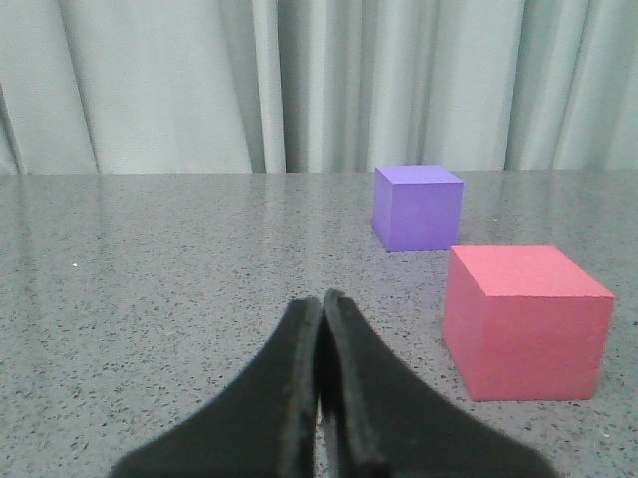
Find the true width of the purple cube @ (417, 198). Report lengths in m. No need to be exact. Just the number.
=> 0.08
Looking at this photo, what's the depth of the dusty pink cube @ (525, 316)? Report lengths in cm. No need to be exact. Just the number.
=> 23
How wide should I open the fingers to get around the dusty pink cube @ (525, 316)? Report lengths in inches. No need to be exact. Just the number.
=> 3
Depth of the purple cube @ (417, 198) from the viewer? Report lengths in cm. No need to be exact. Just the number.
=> 40
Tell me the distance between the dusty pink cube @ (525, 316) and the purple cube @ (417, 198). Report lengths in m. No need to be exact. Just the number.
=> 0.18
